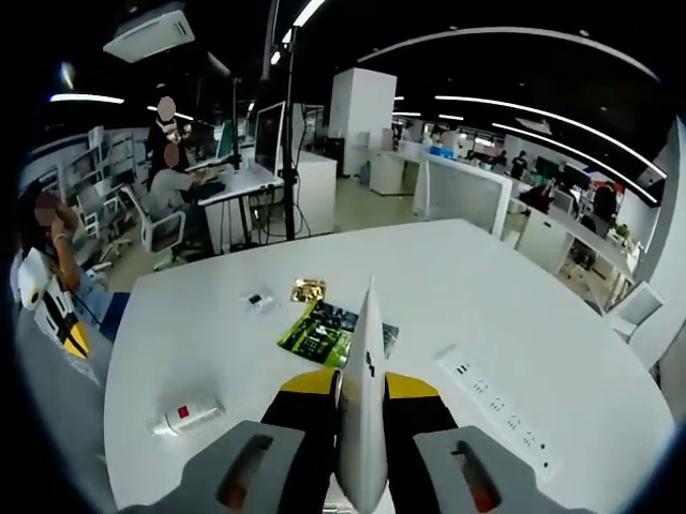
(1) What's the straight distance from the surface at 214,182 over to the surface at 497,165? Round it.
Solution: around 529 cm
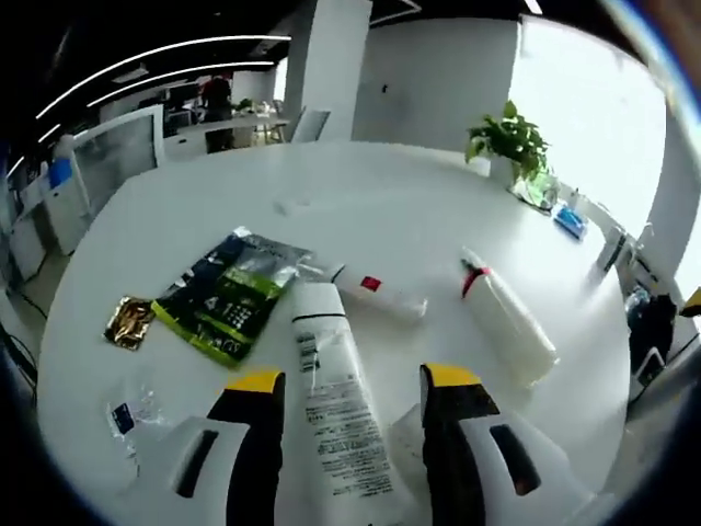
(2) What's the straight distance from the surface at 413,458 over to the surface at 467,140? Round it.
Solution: around 268 cm
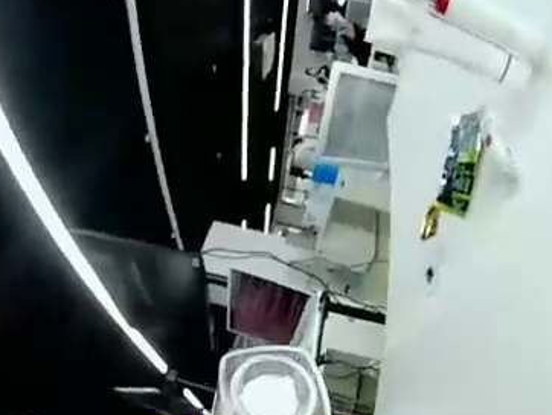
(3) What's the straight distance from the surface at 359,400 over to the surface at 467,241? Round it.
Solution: around 276 cm
